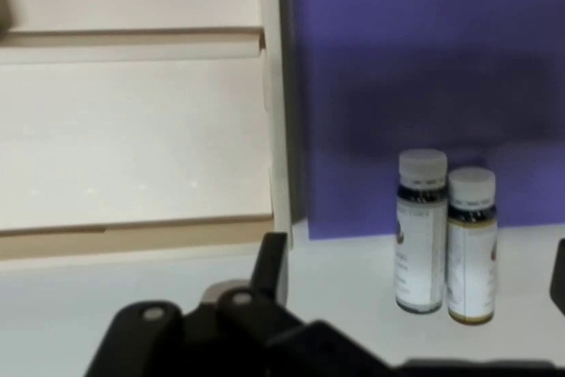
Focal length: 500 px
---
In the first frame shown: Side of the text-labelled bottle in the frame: right.
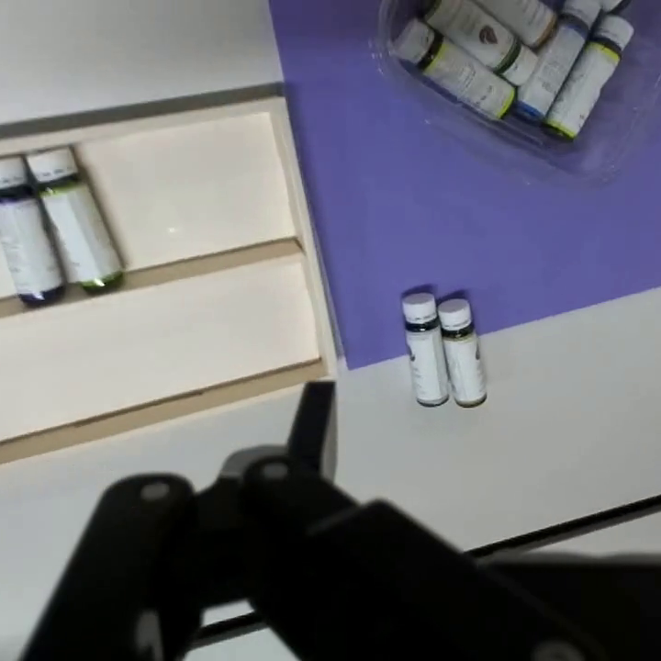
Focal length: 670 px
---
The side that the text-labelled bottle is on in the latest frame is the left.
